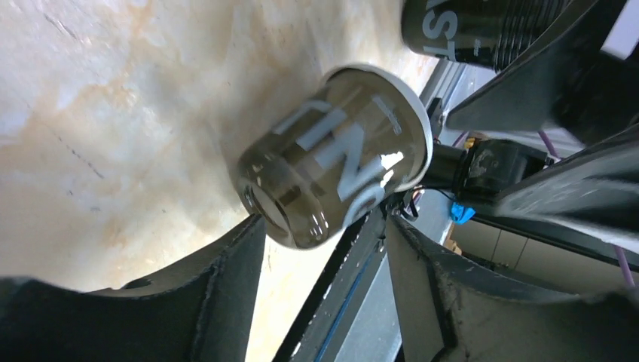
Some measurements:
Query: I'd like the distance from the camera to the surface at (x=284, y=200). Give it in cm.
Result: Its depth is about 15.1 cm.
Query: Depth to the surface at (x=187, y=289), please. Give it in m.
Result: Roughly 0.068 m from the viewpoint.
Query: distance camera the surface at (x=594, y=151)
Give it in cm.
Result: Estimated at 12.7 cm.
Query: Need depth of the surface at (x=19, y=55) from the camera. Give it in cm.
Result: 10.0 cm, roughly.
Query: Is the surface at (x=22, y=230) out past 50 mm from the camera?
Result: Yes.
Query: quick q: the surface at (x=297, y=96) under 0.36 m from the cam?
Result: Yes.
